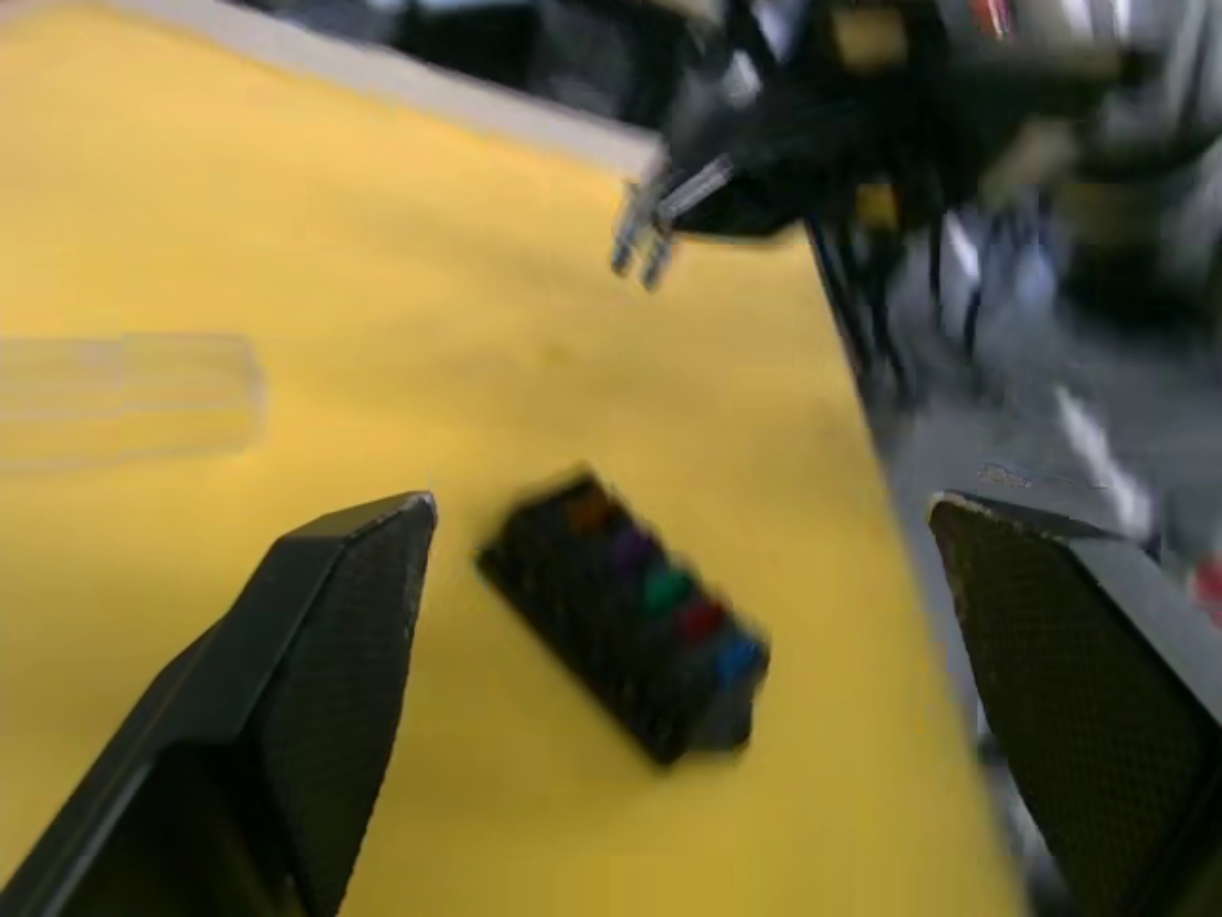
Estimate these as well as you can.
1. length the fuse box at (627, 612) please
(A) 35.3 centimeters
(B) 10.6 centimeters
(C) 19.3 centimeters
B
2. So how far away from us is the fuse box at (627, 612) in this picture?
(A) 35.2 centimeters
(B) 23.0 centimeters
B
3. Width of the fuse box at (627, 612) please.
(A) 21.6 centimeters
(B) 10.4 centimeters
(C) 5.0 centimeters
C
